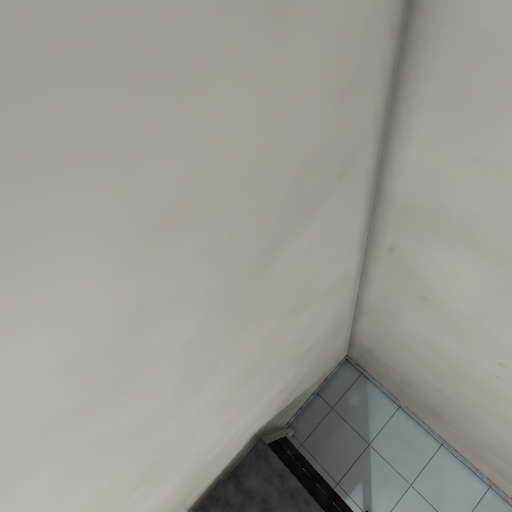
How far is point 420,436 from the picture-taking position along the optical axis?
215.4 cm

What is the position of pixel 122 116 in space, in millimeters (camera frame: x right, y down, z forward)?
(-78, -81, 199)

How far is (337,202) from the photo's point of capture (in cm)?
52.4

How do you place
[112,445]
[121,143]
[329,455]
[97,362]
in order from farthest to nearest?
[329,455]
[112,445]
[97,362]
[121,143]

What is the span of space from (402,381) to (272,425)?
0.685m

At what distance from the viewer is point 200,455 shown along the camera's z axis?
0.921m

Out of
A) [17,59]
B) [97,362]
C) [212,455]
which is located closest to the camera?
[17,59]

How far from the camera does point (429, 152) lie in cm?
46.1

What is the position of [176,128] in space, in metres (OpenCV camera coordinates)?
(-0.054, -0.086, 0.231)

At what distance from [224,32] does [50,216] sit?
15.6 centimetres

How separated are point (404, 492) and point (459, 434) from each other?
0.713 meters

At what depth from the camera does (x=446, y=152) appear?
1.445 feet

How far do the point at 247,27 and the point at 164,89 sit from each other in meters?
0.071

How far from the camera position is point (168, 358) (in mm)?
431

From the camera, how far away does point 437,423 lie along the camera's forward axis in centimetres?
183.1

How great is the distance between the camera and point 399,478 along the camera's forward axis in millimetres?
2089

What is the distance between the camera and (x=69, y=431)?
36.7cm

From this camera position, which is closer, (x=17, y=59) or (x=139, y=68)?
(x=17, y=59)

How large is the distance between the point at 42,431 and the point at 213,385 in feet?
1.095

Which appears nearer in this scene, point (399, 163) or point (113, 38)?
point (113, 38)

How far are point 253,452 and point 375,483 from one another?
3.957 ft

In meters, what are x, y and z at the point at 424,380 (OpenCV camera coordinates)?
(0.674, 0.498, 1.365)

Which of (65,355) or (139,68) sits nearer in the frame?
(139,68)
